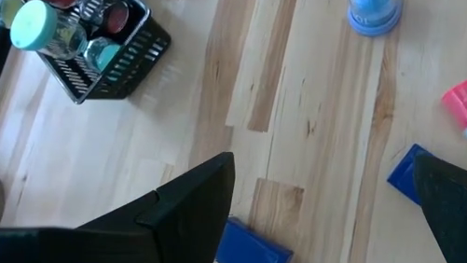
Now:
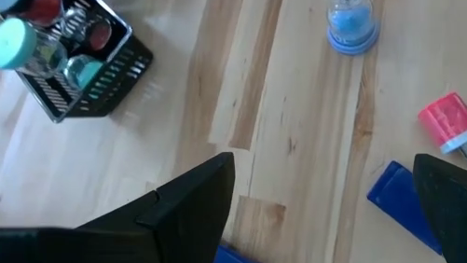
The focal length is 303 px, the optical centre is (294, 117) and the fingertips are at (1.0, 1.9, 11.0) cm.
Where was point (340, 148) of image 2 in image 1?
[360, 132]
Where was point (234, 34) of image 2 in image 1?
[251, 16]
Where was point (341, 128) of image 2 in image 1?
[361, 111]
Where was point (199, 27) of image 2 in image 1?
[215, 10]
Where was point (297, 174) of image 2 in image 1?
[316, 157]
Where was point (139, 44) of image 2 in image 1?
[157, 26]
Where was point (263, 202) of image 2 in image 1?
[281, 185]
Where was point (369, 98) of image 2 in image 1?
[390, 80]
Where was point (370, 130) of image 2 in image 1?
[391, 112]
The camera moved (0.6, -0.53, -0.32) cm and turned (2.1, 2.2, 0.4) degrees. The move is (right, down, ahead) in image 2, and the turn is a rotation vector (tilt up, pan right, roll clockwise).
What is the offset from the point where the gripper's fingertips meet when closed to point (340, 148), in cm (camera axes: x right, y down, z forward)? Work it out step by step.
Match in image 1: (360, 132)
Lens distortion: small
Without the rotation = (360, 132) rotated by (-2.1, -2.2, -0.4) degrees = (348, 143)
Parallax in x = 348 - 340 = 8 px, too small to triangulate
Estimated depth ≈ 25.2 cm
Right of the camera = (x - centre x) × depth / focal length = (340 - 294) × 25.2 / 303 = 3.8 cm
Down from the camera = (y - centre y) × depth / focal length = (148 - 117) × 25.2 / 303 = 2.6 cm
Offset = (right, down, depth) - fingertips = (3.8, 2.6, 25.2) - (1.0, 1.9, 11.0) = (2.8, 0.7, 14.2) cm
Between the fingers? no
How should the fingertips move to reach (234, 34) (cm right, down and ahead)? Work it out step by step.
Match in image 1: (251, 16)
Lens distortion: small
Without the rotation = (251, 16) rotated by (-2.1, -2.2, -0.4) degrees = (239, 28)
Parallax in y = 28 - 34 = -6 px, too small to triangulate
Estimated depth ≈ 30.7 cm
Right of the camera ≈ -6.2 cm
Down from the camera ≈ -8.5 cm
Offset = (right, down, depth) - fingertips = (-6.2, -8.5, 30.7) - (1.0, 1.9, 11.0) = (-7.2, -10.4, 19.7) cm
Between the fingers? no
